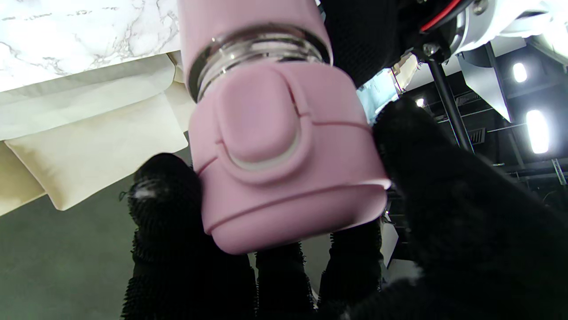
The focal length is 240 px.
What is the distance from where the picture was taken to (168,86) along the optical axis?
0.63 meters

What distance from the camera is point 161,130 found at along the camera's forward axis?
0.60 metres

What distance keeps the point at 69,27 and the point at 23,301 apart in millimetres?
416

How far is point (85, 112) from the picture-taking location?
488 millimetres

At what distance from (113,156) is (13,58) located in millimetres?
276

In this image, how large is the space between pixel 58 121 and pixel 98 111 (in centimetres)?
7.2

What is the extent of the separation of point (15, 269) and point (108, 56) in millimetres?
367

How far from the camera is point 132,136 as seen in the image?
1.819 ft

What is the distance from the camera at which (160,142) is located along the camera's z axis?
1.976ft

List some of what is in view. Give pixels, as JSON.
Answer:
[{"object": "pink plastic screw lid", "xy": [284, 164]}]

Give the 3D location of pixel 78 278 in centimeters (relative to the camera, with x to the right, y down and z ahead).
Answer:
(-35.9, 20.8, 43.1)

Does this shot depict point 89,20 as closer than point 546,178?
Yes

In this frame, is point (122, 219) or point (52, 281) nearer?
point (52, 281)

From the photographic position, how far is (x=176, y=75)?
0.65 meters

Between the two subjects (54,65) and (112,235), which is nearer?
(54,65)

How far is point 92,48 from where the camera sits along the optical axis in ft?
1.10

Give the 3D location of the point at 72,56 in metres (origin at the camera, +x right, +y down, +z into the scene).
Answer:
(-0.280, -0.145, 0.326)

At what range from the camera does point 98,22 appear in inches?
11.57
